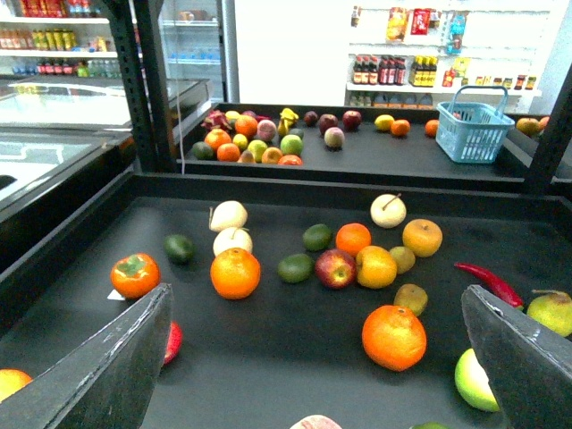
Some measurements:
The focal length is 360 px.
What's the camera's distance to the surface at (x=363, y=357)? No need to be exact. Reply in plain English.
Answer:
I'd estimate 58 cm.
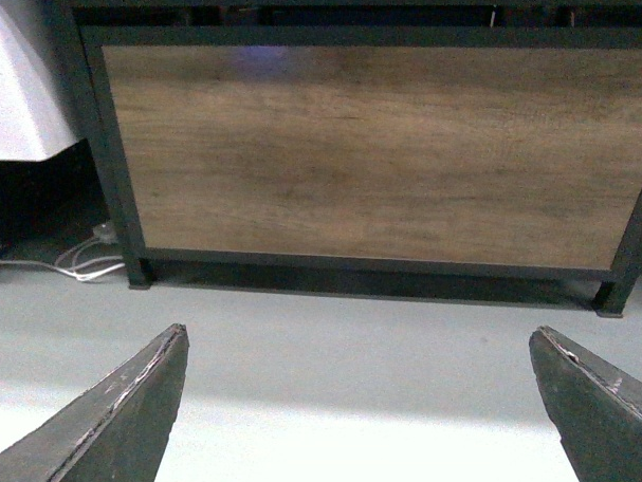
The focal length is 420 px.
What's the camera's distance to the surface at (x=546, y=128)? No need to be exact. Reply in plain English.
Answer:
I'd estimate 70 cm.
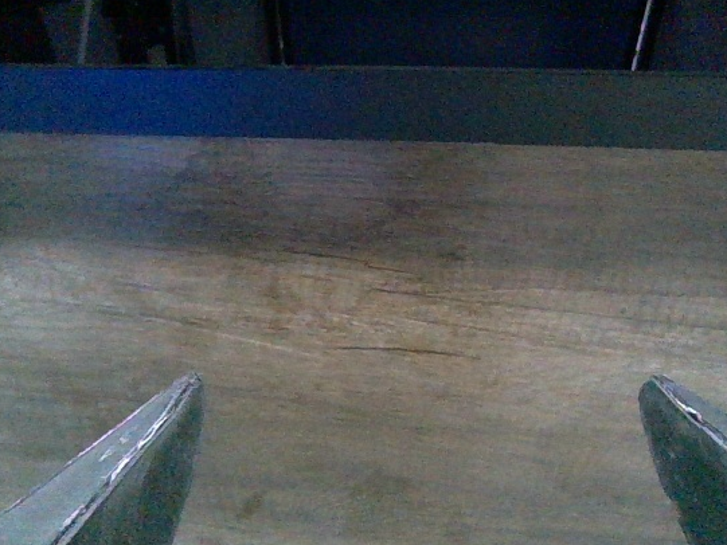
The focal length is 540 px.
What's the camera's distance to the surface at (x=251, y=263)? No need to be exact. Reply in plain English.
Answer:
I'd estimate 26 cm.
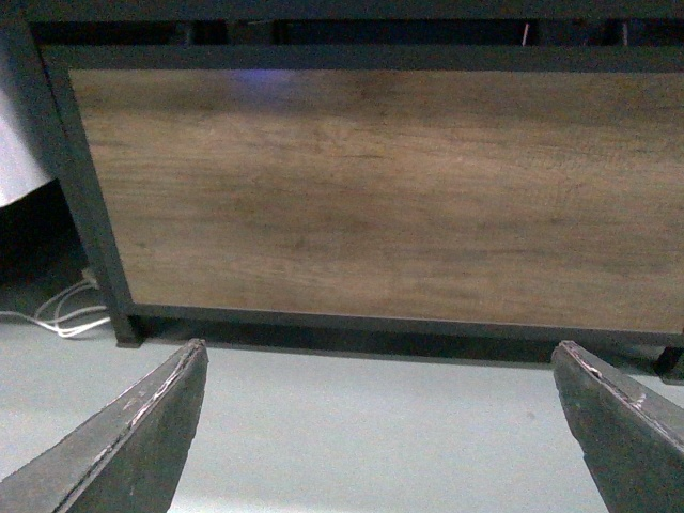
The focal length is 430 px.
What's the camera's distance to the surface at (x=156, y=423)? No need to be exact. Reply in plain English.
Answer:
I'd estimate 8 cm.
